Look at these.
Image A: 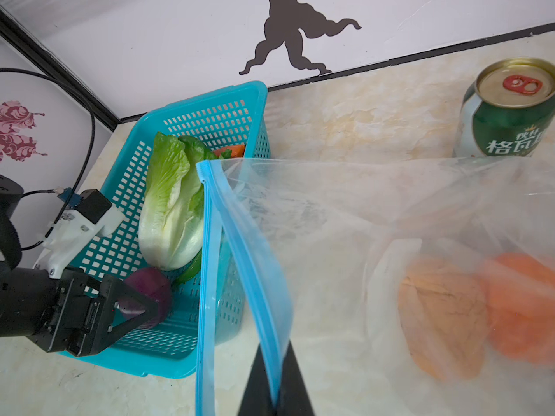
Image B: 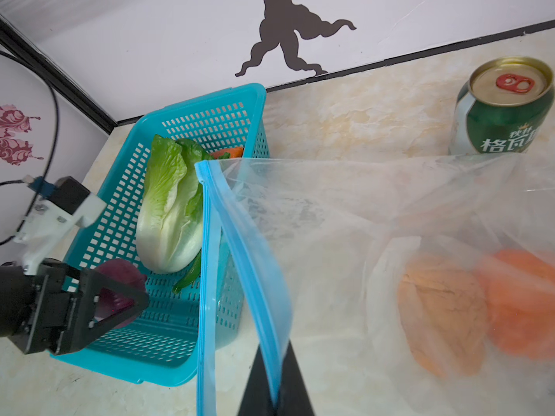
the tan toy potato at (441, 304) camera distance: 23 cm.
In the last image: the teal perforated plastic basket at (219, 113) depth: 42 cm.
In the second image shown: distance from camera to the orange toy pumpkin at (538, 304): 21 cm.
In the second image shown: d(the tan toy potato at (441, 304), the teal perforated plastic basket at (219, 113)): 37 cm.
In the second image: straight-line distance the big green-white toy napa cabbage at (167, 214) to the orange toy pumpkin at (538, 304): 37 cm.
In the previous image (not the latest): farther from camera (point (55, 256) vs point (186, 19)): Point (186, 19).
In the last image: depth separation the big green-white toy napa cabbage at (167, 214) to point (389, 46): 12 cm.
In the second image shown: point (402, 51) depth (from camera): 45 cm.
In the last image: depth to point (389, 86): 41 cm.
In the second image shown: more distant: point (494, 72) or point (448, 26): Point (448, 26).
